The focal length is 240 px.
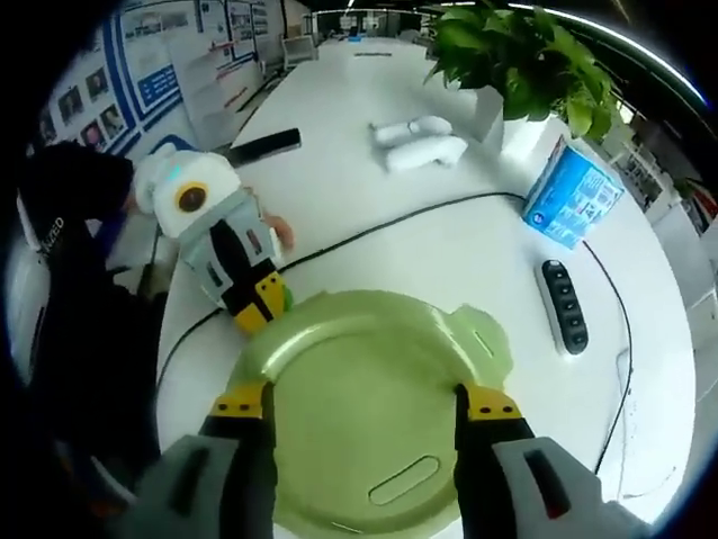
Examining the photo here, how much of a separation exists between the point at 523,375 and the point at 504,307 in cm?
7.4

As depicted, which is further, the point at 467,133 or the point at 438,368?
the point at 467,133

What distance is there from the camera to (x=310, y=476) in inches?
3.52

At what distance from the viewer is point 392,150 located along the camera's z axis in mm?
300

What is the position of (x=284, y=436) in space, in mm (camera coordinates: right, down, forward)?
(-41, 88, 100)

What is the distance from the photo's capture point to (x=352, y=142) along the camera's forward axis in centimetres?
36.6

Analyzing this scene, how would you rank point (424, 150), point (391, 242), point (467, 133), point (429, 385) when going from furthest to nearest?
point (467, 133)
point (424, 150)
point (391, 242)
point (429, 385)

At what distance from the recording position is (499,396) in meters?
0.08

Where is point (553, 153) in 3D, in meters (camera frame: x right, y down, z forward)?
(0.242, -0.150, 0.199)

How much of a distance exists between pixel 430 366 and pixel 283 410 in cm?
8.2

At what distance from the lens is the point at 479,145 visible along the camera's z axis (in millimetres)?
373

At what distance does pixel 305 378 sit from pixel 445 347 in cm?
7.7

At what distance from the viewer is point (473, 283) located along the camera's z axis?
0.23 metres

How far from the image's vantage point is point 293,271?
0.785 feet

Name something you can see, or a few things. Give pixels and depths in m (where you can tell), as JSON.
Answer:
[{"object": "white table", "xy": [450, 241], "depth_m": 0.254}, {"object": "plant", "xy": [523, 54]}, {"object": "green lid", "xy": [369, 414], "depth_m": 0.109}]

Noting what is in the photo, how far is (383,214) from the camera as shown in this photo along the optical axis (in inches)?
10.83

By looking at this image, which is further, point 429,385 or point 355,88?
point 355,88

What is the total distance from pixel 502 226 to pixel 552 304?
11.9 cm
